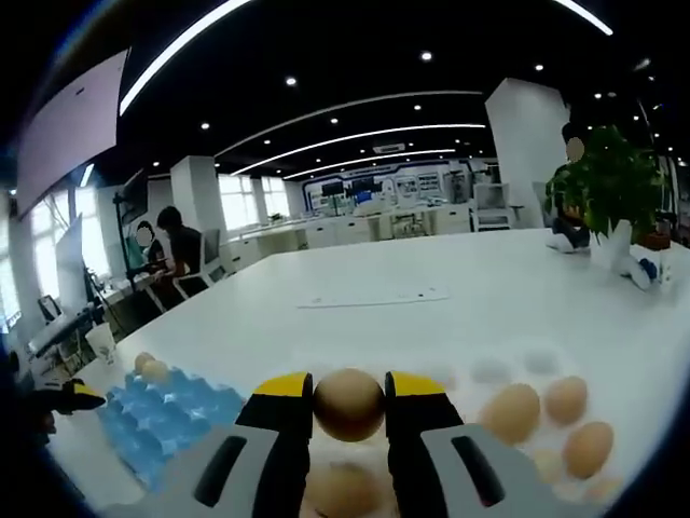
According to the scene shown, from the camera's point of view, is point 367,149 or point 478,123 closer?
point 478,123

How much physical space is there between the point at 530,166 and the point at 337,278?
313.9 cm

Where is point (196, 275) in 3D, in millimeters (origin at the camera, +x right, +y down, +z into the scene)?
(-1255, 64, 1586)

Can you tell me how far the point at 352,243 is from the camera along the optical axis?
271.2 cm

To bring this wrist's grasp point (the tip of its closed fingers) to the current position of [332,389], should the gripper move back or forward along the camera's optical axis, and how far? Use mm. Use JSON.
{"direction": "back", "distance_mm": 34}

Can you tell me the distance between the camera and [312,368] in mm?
215

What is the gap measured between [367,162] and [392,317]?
19.384ft

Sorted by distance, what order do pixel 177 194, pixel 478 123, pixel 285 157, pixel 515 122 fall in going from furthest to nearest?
pixel 285 157
pixel 478 123
pixel 177 194
pixel 515 122

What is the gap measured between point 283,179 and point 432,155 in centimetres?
413.5

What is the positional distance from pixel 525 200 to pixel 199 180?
17.914 ft

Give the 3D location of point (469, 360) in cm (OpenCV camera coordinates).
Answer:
(11.4, 8.8, 18.0)

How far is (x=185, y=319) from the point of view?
17.70 inches

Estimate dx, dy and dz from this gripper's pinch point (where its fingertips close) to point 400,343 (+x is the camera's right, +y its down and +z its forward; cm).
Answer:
(5.5, 4.2, 15.0)

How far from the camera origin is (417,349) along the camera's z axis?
25.9 centimetres

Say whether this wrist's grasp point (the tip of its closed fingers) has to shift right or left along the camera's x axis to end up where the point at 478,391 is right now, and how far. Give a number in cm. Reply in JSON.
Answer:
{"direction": "right", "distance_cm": 9.2}

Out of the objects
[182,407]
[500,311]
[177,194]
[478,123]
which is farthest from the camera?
[478,123]

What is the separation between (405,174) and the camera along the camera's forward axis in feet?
18.519

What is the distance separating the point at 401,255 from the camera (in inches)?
27.45

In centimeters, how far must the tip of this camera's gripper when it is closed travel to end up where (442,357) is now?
11.2

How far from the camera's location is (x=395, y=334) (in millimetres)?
303

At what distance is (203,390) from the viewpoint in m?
0.185

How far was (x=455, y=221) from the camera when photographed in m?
2.370

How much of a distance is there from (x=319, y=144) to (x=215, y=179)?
8.284 feet

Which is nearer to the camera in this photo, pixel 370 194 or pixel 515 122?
pixel 515 122

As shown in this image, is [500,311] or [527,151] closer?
[500,311]

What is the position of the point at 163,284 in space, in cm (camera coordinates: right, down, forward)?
(-167.4, 14.8, 155.8)

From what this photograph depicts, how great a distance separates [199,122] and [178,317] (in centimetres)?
372.9
